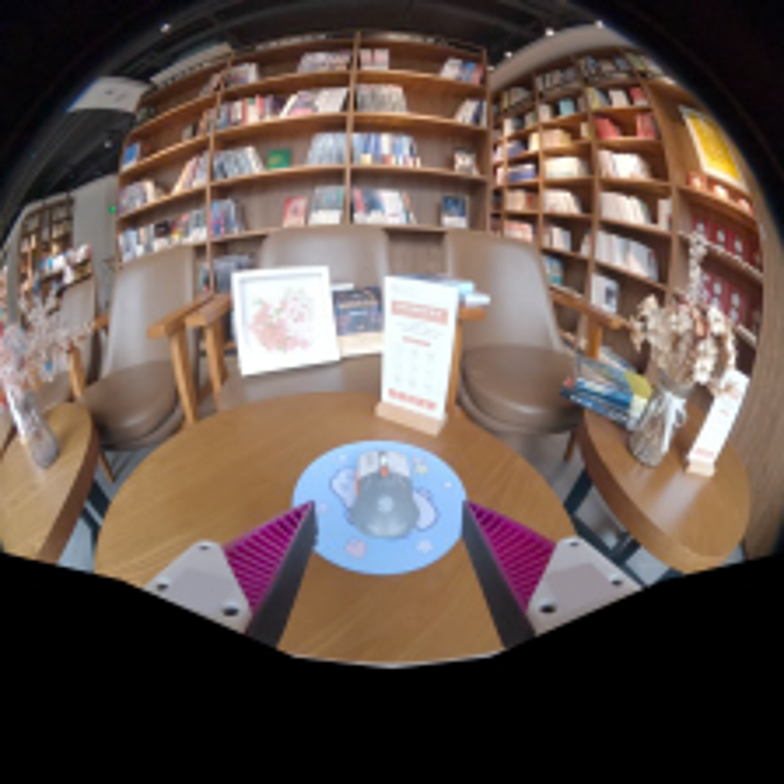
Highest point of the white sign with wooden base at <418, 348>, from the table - 207 millimeters
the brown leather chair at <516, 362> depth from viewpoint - 933 millimeters
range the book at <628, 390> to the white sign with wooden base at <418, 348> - 470 millimeters
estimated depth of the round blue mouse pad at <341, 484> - 353 millimeters
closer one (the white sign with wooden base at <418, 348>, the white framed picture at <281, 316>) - the white sign with wooden base
